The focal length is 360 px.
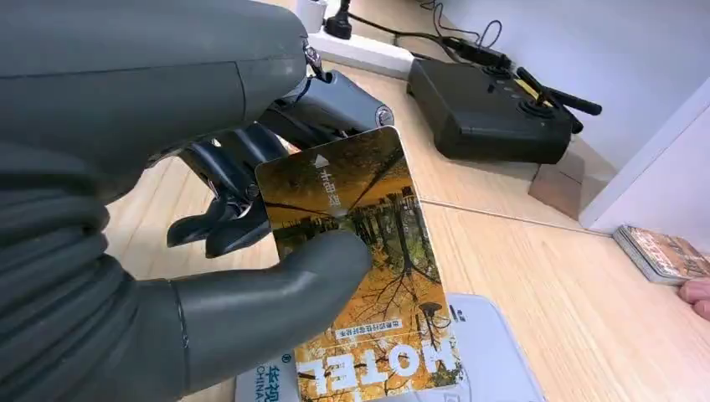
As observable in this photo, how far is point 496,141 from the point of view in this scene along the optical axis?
1.080ft

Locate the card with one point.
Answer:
(386, 289)

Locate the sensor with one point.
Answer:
(494, 352)
